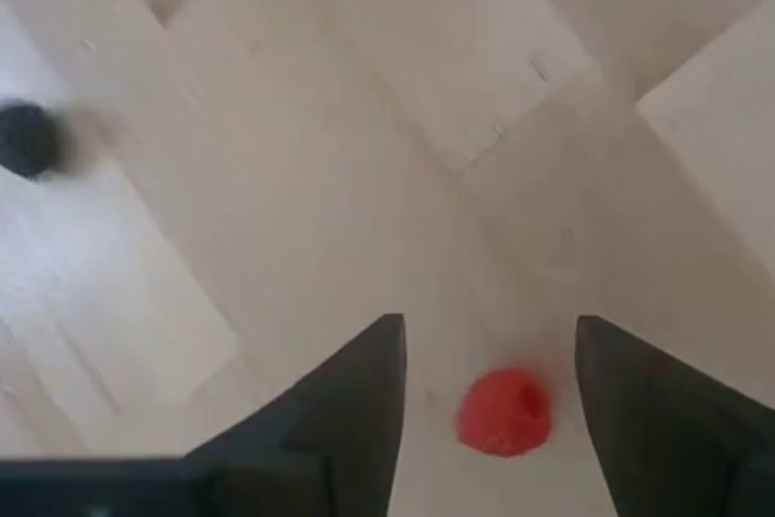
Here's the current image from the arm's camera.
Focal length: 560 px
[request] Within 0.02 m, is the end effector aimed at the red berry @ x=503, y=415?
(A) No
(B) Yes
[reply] A
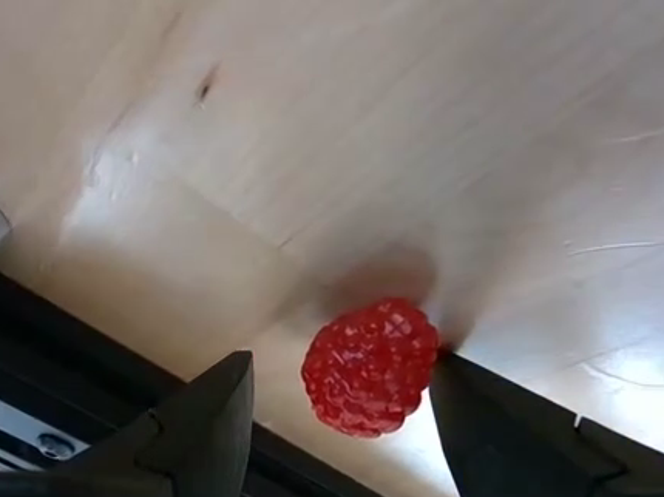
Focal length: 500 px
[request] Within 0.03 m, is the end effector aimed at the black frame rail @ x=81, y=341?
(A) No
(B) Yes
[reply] A
